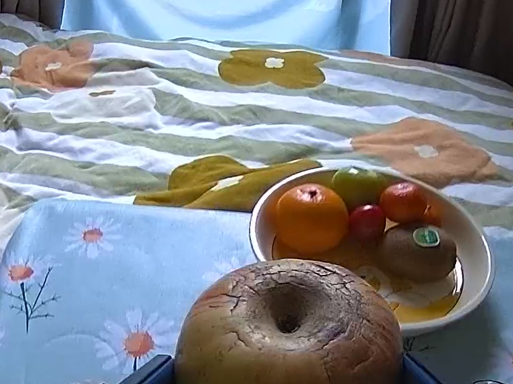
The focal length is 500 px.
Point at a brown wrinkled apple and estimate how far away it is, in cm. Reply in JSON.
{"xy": [289, 365], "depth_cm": 12.3}
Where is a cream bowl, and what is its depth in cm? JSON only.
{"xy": [480, 269], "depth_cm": 38.3}
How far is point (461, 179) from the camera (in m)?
0.875
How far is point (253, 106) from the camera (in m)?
1.021
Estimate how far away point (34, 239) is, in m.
0.398
